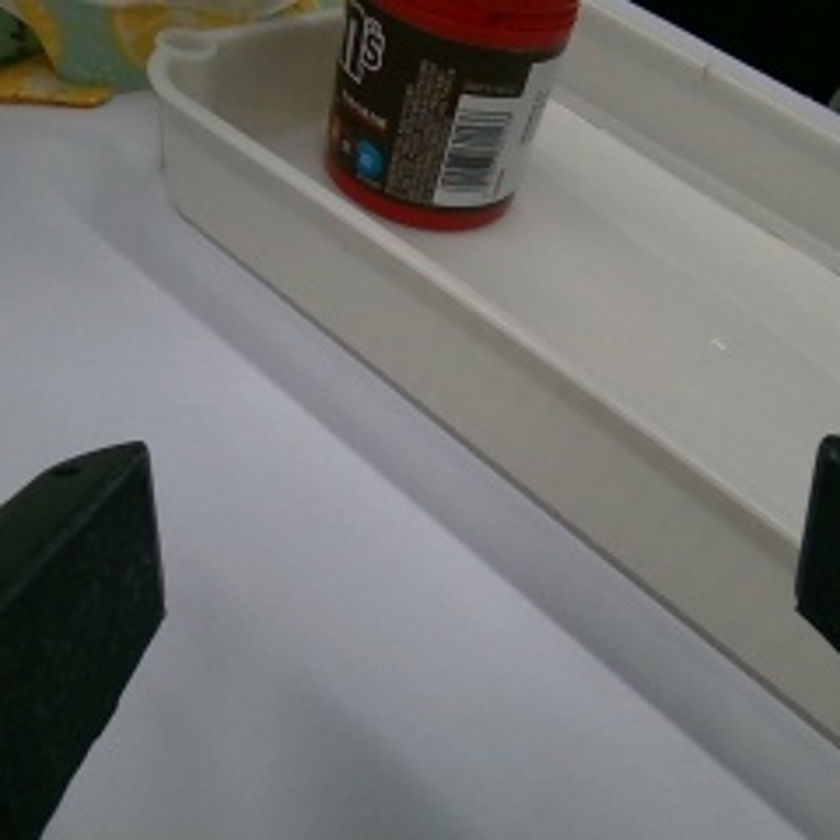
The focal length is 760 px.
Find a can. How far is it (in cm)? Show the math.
Pixel: (446, 120)
Edges: (330, 115), (540, 115)
Span in pixels = 540 - 330 = 210 px
Physical span ≈ 6.3 cm
Depth = focal length · physical span / span in pixels = 760 · 6.3 / 210 = 22.8 cm
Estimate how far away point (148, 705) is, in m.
0.132
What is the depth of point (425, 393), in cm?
18.6
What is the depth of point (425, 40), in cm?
20.1
